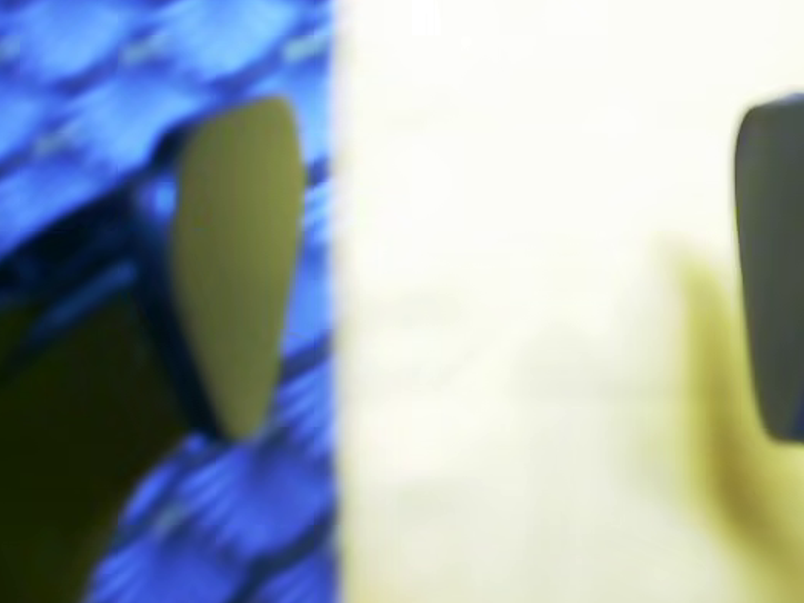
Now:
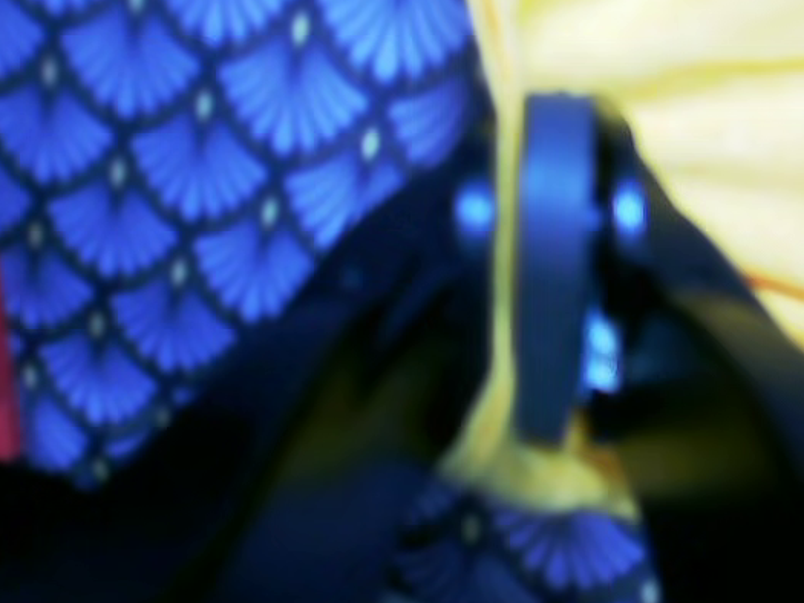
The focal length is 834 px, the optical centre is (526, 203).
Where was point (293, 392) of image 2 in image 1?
on the gripper
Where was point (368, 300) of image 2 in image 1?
on the gripper
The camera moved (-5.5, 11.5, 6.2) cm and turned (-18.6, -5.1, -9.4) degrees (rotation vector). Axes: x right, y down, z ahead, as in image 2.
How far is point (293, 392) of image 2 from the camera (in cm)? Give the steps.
Same point in image 1: it moves with the camera, so can't triangulate
Depth by eye ≈ 6.9 cm
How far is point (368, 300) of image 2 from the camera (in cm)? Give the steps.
Same point in image 1: it moves with the camera, so can't triangulate
Depth by eye ≈ 8.2 cm
